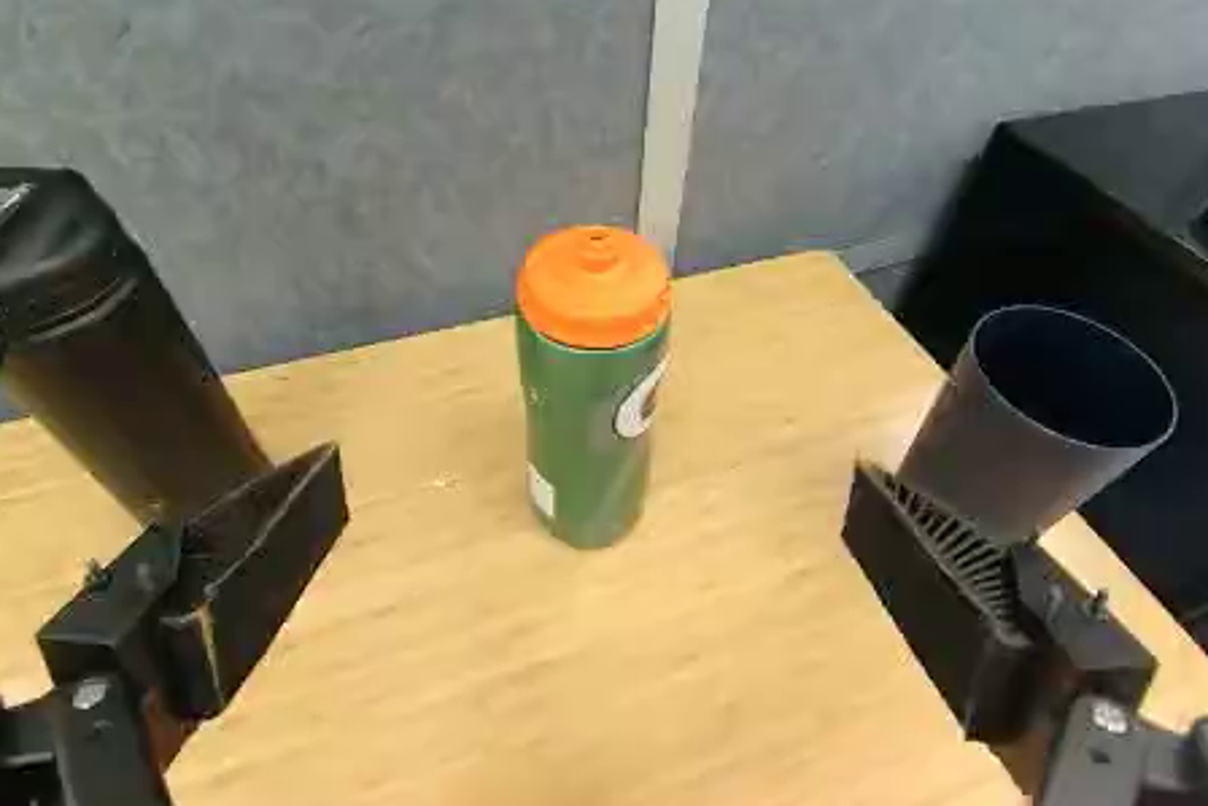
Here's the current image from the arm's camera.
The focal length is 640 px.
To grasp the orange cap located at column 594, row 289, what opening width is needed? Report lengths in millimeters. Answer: 68 mm
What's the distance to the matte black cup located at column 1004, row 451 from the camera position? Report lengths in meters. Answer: The depth is 0.299 m.
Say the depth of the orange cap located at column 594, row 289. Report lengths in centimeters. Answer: About 27.7 cm.
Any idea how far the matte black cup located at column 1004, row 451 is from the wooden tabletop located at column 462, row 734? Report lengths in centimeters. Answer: Somewhere around 30.7 cm.
